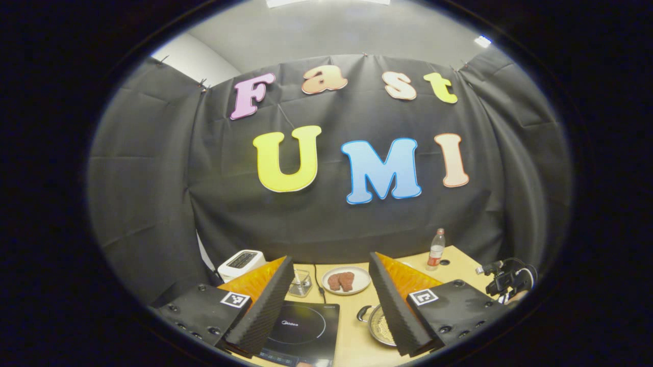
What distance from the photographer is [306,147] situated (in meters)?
0.755

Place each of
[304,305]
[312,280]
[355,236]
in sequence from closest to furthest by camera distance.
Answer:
[304,305], [312,280], [355,236]

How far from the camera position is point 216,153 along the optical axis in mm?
791

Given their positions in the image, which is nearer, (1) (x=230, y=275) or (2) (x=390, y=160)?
(1) (x=230, y=275)

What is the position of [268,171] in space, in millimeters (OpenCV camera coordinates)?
(-289, -86, 767)

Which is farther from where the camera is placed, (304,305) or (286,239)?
(286,239)

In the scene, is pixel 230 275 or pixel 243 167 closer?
pixel 230 275

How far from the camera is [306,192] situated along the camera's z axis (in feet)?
2.495

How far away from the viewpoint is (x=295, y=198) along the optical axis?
0.765 metres

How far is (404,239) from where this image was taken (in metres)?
0.740

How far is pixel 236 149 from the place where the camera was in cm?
78.6

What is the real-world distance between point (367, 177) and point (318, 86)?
0.636m

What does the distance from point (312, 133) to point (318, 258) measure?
0.738m

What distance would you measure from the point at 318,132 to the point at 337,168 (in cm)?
22.6

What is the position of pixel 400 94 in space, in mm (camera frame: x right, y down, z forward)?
(417, -591, 717)

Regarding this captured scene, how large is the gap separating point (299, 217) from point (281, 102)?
2.348 ft

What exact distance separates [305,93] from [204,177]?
815mm

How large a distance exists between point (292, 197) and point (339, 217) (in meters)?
0.252

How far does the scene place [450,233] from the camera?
70.5 centimetres

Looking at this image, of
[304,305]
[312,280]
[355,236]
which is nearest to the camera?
[304,305]

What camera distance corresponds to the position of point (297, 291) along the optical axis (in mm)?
527

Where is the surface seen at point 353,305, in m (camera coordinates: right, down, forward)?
(0.100, 0.506, 0.450)

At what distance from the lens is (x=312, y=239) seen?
784mm
